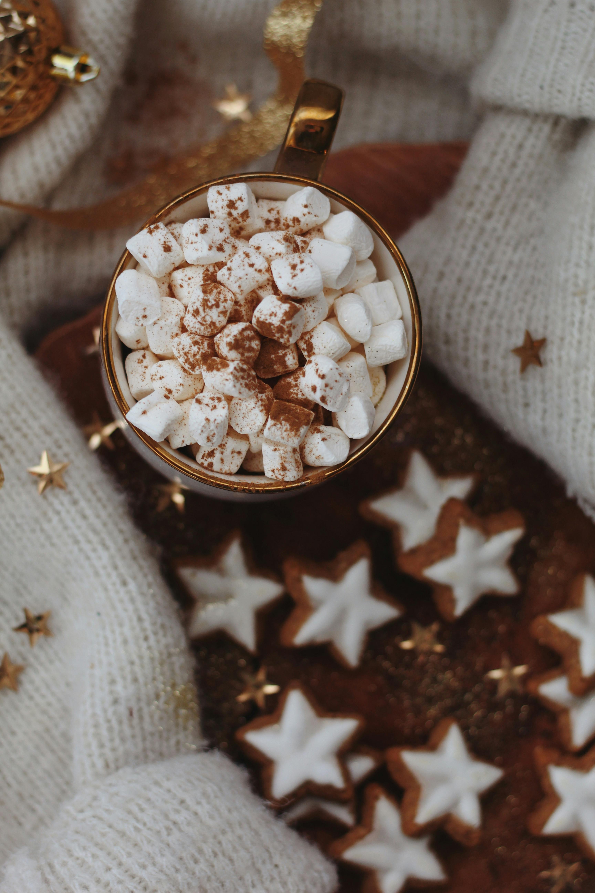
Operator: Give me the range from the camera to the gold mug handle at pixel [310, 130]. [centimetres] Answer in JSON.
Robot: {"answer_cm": 28.2}
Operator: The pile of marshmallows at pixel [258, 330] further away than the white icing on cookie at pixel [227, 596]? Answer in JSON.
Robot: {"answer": false}
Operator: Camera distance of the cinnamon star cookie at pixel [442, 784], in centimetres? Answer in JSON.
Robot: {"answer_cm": 32.5}
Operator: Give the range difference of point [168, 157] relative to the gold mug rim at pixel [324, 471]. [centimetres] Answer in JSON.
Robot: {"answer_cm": 10.0}
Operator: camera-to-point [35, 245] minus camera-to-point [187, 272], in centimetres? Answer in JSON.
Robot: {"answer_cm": 8.7}
